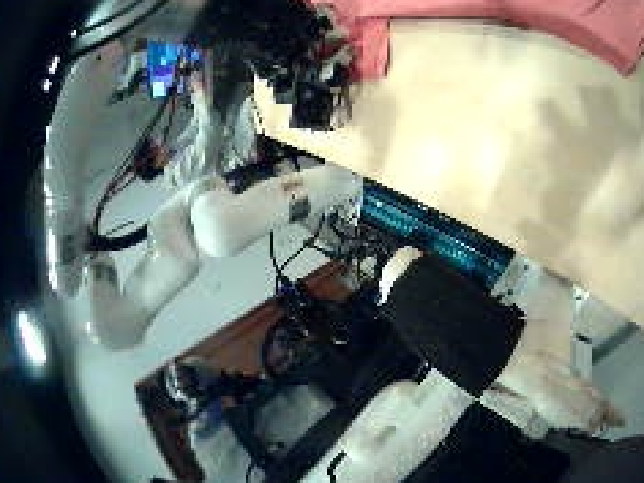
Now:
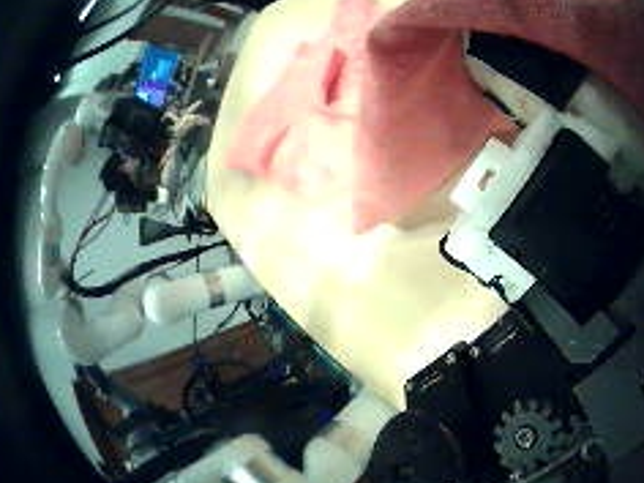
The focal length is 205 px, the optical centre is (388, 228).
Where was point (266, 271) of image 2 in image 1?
[367, 149]
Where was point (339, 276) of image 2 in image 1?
[507, 94]
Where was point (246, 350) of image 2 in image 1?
[323, 296]
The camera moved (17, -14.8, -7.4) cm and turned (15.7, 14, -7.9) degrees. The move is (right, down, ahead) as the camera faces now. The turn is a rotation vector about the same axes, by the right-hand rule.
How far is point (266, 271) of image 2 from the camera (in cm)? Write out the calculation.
Match in image 1: (367, 149)
Lens distortion: too large to triangulate
Depth by eye: about 41.9 cm
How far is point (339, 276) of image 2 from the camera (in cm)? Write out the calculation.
Match in image 1: (507, 94)
Lens distortion: too large to triangulate
Depth by eye: about 31.1 cm
